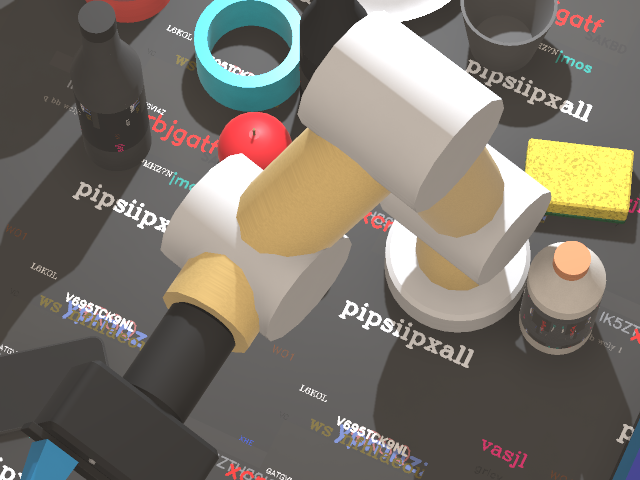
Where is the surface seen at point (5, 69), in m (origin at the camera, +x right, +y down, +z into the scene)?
(-0.284, -0.154, 2.140)

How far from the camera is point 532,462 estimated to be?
199.7cm

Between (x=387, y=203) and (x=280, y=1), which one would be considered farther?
(x=280, y=1)

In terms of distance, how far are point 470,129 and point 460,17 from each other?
0.603m

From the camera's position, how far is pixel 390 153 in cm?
156.9

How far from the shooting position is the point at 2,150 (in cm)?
210.8

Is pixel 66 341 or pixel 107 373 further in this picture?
pixel 66 341

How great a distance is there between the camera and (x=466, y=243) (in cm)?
189.2

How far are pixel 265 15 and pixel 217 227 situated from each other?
0.477 meters

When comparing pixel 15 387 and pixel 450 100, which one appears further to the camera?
pixel 15 387

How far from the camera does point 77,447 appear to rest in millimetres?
1638

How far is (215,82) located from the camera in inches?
82.43

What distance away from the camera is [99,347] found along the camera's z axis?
2.027 metres

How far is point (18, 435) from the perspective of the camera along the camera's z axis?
2.004 meters

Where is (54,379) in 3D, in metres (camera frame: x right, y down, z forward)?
(-0.226, 0.119, 2.015)

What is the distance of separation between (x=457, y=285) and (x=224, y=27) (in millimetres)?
335

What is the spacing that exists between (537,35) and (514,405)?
12.78 inches
